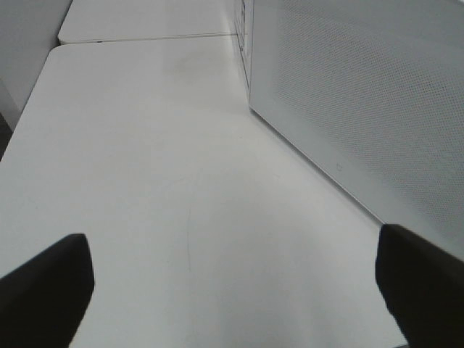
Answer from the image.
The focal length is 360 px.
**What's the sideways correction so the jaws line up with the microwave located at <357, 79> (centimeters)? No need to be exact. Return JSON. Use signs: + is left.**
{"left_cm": -13}

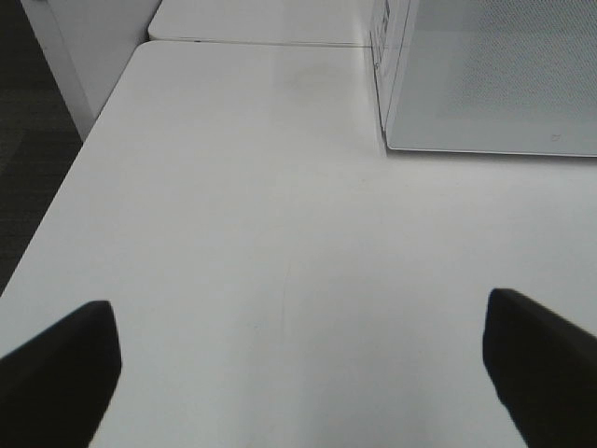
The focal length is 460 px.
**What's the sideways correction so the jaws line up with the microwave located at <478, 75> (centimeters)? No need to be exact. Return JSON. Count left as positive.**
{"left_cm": -18}

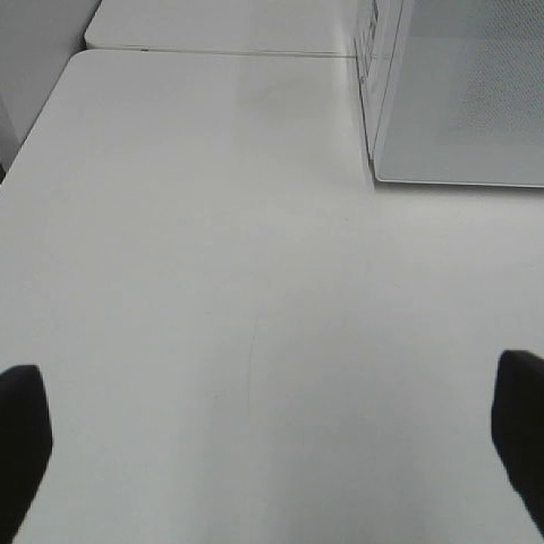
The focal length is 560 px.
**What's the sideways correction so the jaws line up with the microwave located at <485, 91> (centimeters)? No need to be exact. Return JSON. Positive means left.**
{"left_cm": -18}

